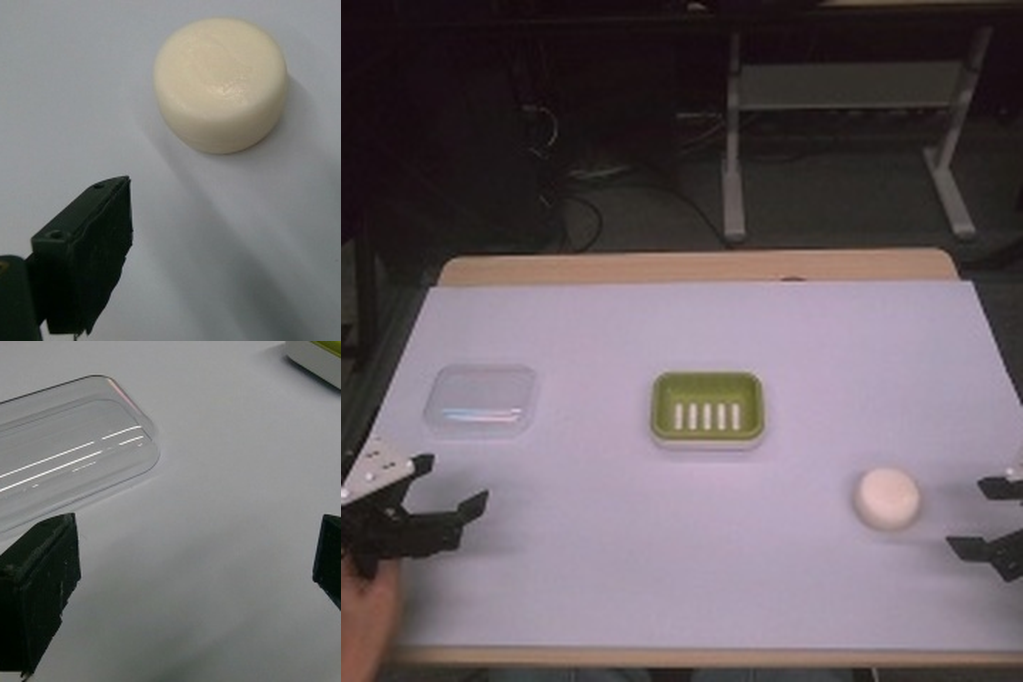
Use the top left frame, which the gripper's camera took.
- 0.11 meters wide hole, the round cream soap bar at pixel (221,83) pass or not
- yes
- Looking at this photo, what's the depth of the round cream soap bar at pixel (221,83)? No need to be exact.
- 14 centimeters
